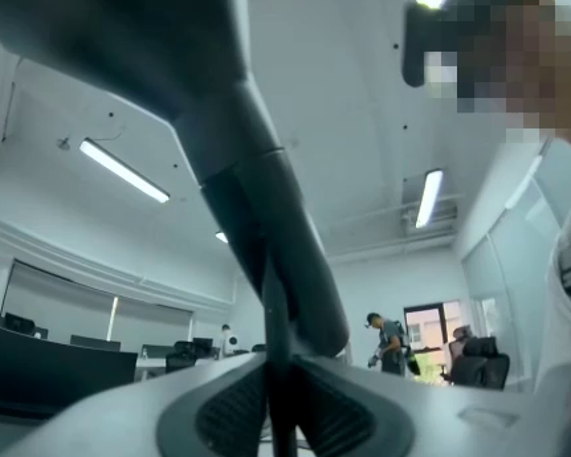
Say the depth of point column 154, row 187. Measure in centimetres. -> 219 cm from the camera.
What's the spatial distance between point column 107, row 326 and point column 355, row 321 (centimetres)? -> My estimate is 472 cm.
How far off is point column 355, row 321 from whoever took this picture (centimetres)? -> It's 368 cm away.
What's the range from the camera to point column 217, row 266 (centimetres)? -> Approximately 485 cm.
How far away from the viewer does point column 345, row 243 sit (centimetres)? -> Roughly 445 cm from the viewpoint.
